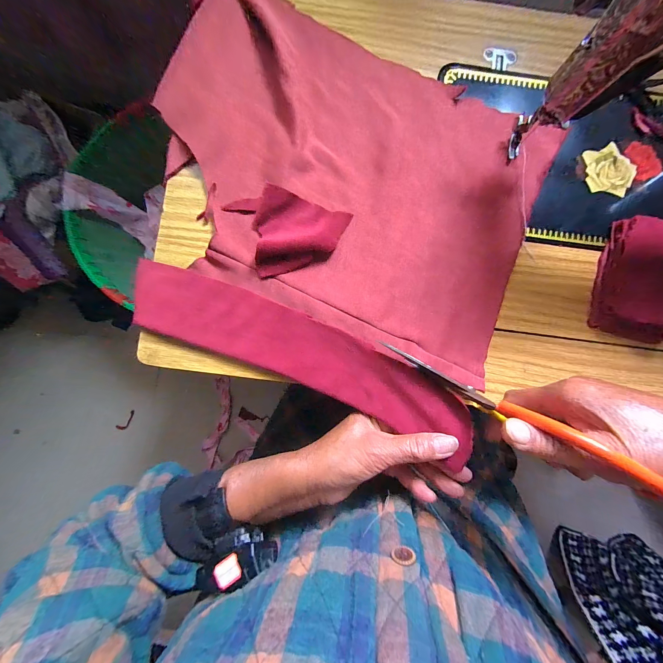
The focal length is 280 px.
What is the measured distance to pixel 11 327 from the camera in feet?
3.301

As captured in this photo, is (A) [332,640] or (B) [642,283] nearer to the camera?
(A) [332,640]

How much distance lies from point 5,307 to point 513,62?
144.2cm

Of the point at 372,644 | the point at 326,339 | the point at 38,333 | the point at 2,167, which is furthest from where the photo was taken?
the point at 38,333

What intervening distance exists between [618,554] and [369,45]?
4.508ft

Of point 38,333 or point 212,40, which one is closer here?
point 212,40

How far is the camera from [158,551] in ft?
0.774

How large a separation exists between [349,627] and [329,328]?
197 millimetres

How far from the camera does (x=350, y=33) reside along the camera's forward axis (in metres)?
0.284

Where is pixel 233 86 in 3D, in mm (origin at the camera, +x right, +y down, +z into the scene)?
(-94, -236, 271)

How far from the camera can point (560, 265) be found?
284 millimetres

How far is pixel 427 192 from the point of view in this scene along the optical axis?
278mm

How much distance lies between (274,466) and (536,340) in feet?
0.907

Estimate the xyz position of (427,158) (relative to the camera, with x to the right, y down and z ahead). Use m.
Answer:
(0.095, -0.172, 0.281)

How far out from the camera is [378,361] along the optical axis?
0.843ft

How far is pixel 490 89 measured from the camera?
29.4cm

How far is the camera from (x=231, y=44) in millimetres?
271

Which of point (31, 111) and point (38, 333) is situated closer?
point (31, 111)

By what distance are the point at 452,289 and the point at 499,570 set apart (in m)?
0.282

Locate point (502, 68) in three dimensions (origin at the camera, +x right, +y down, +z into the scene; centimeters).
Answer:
(18.2, -27.9, 29.9)

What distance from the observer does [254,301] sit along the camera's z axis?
263 mm

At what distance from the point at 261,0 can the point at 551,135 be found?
312 mm

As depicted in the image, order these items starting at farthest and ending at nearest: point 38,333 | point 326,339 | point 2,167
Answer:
point 38,333, point 2,167, point 326,339
